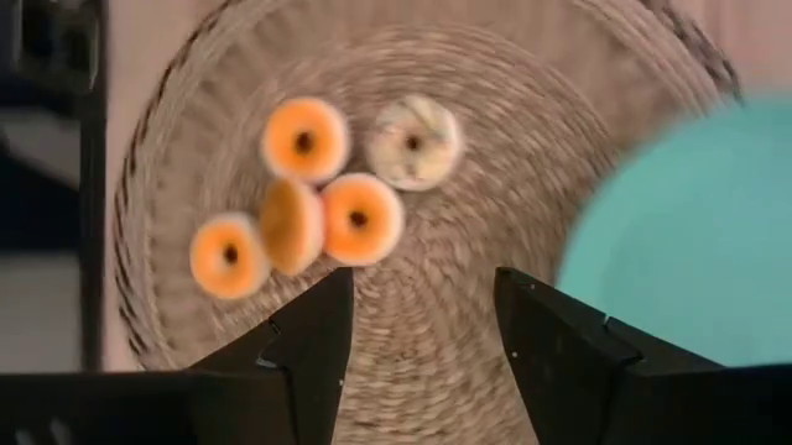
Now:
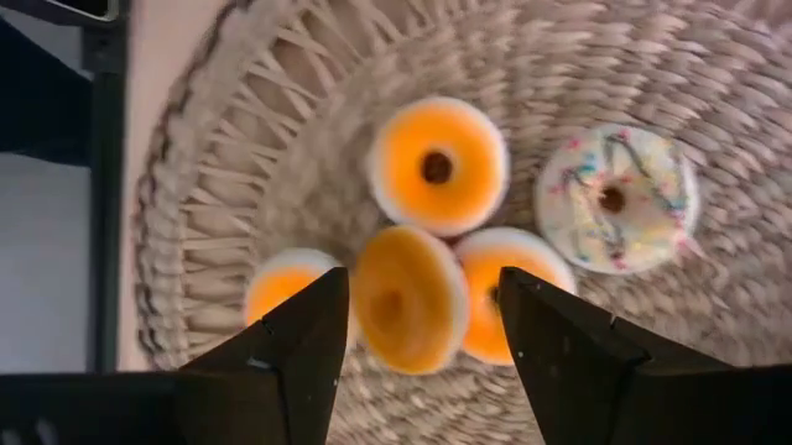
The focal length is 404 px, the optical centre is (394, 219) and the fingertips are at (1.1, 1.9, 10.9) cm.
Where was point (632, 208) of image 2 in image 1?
[422, 145]
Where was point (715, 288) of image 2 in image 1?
[496, 194]
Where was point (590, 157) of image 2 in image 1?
[390, 117]
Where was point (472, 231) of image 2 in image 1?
[331, 179]
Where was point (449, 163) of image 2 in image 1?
[311, 138]
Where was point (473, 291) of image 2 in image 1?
[333, 216]
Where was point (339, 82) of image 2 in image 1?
[245, 102]
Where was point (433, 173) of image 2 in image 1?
[304, 145]
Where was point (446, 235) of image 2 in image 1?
[315, 183]
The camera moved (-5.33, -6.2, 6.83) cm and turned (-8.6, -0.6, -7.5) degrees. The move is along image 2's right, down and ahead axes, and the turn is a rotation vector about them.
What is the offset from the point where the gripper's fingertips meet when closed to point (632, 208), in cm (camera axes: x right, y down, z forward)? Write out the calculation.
Same point in image 1: (422, 145)
Lens distortion: small
Without the rotation = (422, 145) rotated by (8.6, 0.6, 7.5) degrees = (441, 85)
Shift in x = 441 - 632 = -191 px
Pixels from centre = 441 - 394 = 47 px
Depth = (focal length · move right - pixels from centre · move ahead) / shift = (404 · (-5.33) - 47 · 6.83) / (-191) = (-2153.32 - 321.01) / (-191) = -2474.33 / (-191) = 13.0 cm
Right of the camera = (x - centre x) · depth / focal length = (632 - 394) · 13.0 / 404 = 7.7 cm
Down from the camera = (y - centre y) · depth / focal length = (208 - 219) · 13.0 / 404 = -0.4 cm
Offset = (right, down, depth) - fingertips = (7.7, -0.4, 13.0) - (1.1, 1.9, 10.9) = (6.6, -2.3, 2.1) cm
Would closing now pinch that exact spot? no
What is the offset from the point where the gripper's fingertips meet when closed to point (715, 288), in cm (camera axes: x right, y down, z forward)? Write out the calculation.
Same point in image 1: (496, 194)
Lens distortion: small
Without the rotation = (496, 194) rotated by (8.6, 0.6, 7.5) degrees = (509, 146)
Shift in x = 509 - 715 = -206 px
Pixels from centre = 509 - 394 = 115 px
Depth = (focal length · move right - pixels from centre · move ahead) / shift = (404 · (-5.33) - 115 · 6.83) / (-206) = (-2153.32 - 785.45) / (-206) = -2938.77 / (-206) = 14.3 cm
Right of the camera ≈ 11.6 cm
Down from the camera ≈ 2.5 cm
Offset = (right, down, depth) - fingertips = (11.6, 2.5, 14.3) - (1.1, 1.9, 10.9) = (10.5, 0.6, 3.4) cm
Would closing now pinch that exact spot? no
